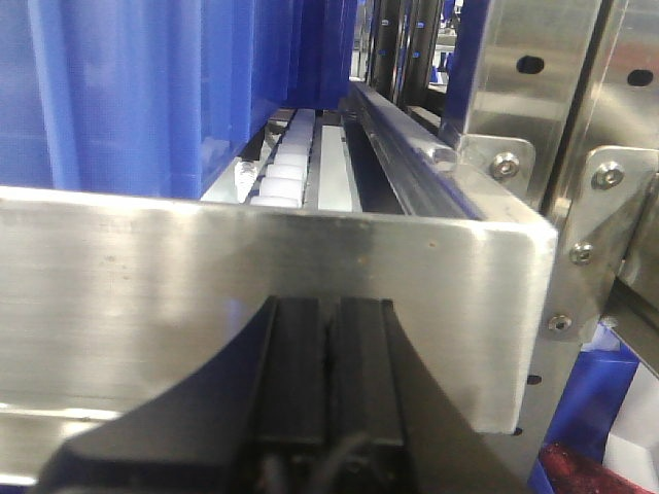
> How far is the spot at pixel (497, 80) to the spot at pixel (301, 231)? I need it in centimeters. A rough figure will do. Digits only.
17
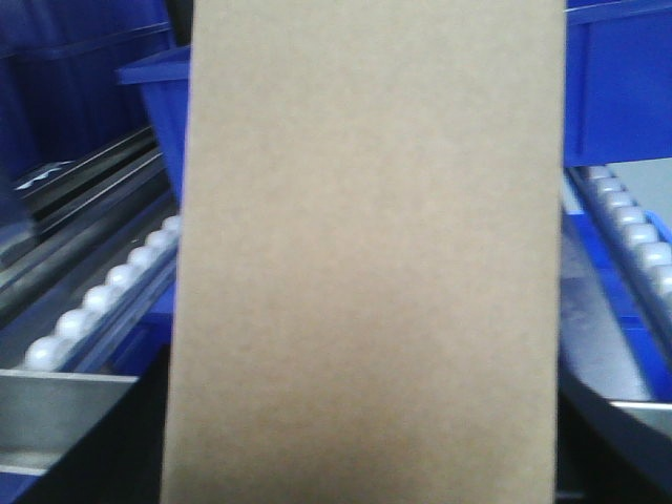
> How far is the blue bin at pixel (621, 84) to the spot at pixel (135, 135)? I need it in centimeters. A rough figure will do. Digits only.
71
